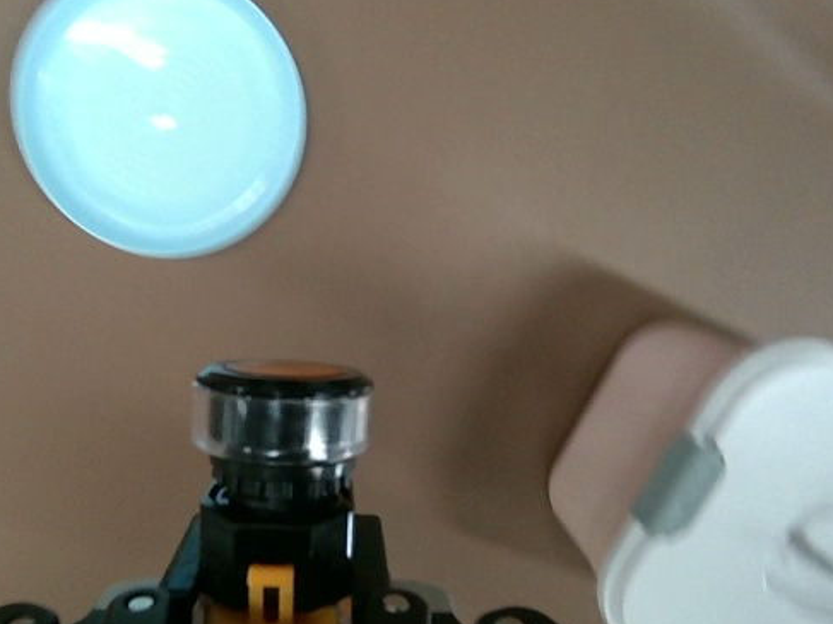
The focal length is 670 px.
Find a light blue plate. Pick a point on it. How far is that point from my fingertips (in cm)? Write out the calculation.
Where the fingertips would meet: at (283, 575), depth ≈ 16.4 cm
Light blue plate: at (158, 94), depth ≈ 44.2 cm
Forward = object depth − fingertip depth = 44.2 − 16.4 = 27.8 cm
Right of the fingertips ≈ -10.1 cm
Down from the fingertips ≈ -21.6 cm
Straight-line distance = √(forward² + right² + down²) = √(27.8² + (-10.1)² + (-21.6)²) = 36.6 cm
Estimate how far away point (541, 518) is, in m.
0.59
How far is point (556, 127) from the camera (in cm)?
49.5
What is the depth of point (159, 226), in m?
0.46
